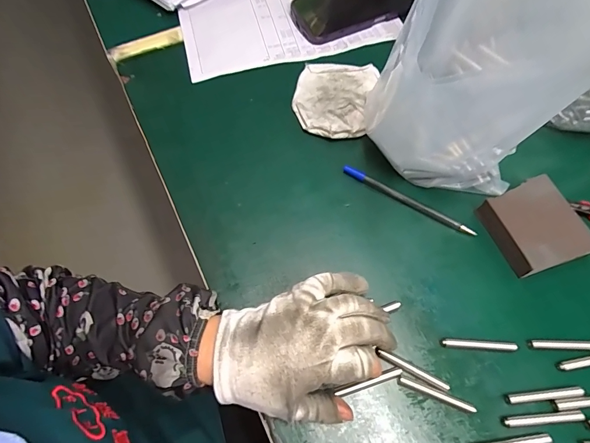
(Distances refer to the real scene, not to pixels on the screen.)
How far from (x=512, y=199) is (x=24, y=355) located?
42.8 centimetres

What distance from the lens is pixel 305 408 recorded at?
0.258 meters

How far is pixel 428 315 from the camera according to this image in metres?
0.312

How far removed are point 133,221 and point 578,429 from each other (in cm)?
214.0

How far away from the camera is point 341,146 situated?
0.404m

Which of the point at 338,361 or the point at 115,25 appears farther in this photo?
the point at 115,25

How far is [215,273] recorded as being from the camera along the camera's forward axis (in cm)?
32.9

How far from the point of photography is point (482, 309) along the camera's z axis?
0.318 metres

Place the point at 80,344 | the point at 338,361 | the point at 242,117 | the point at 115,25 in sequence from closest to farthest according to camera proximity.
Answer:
the point at 338,361
the point at 80,344
the point at 242,117
the point at 115,25

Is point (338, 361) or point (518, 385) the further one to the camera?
point (518, 385)

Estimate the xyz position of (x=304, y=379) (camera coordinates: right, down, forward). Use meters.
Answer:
(0.007, 0.108, 0.243)

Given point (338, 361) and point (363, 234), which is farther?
point (363, 234)

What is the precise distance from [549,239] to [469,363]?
132mm

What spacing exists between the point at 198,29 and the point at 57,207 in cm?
196.9

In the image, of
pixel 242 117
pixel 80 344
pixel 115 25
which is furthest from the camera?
pixel 115 25

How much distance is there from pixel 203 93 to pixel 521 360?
440mm

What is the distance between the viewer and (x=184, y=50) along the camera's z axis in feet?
1.599

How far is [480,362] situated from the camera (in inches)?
11.61

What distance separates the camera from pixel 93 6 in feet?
1.844

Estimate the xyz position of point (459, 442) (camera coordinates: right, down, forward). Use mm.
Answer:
(123, 166, 267)

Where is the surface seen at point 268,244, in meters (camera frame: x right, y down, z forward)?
(-0.026, 0.023, 0.342)

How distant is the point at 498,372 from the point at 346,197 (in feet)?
0.667

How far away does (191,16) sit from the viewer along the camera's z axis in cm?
52.2
